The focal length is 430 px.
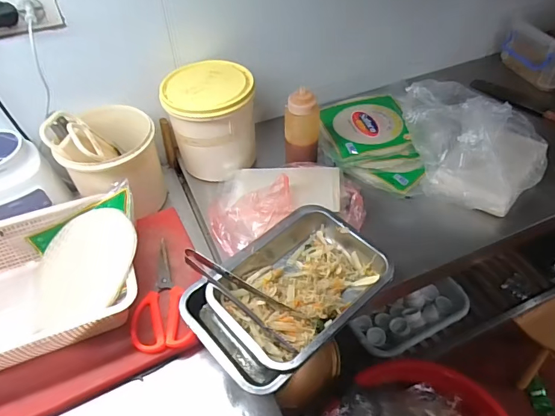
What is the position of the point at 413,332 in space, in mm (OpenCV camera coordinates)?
(362, 332, 1130)

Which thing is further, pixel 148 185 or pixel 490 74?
pixel 490 74

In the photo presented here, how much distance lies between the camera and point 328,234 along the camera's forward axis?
0.762 meters

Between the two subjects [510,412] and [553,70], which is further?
[510,412]

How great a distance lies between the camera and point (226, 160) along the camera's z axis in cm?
85.1

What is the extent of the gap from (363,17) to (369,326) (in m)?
0.859

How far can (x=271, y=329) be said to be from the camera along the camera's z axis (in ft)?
2.012

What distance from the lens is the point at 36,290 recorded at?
2.330 feet

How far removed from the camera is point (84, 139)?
71.0 cm

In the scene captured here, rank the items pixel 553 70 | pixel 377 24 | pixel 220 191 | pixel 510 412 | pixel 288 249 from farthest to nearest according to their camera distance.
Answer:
pixel 510 412
pixel 377 24
pixel 553 70
pixel 220 191
pixel 288 249

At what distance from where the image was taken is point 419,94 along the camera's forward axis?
2.751ft

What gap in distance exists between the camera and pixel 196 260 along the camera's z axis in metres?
0.674

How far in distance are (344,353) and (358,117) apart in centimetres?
58.8

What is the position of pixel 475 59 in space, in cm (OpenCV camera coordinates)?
(56.3, -42.1, 120.8)

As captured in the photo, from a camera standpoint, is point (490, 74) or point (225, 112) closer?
point (225, 112)

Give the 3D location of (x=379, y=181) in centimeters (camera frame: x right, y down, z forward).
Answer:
(20.7, -5.3, 86.3)

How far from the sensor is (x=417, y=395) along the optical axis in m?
0.893

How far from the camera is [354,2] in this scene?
1157 millimetres

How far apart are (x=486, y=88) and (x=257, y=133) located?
2.148 feet

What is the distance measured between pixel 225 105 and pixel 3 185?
39.7 centimetres

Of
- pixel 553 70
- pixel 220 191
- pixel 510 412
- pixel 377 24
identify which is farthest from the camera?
pixel 510 412

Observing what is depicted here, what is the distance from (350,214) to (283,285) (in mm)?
190

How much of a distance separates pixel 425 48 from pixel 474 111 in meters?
0.520
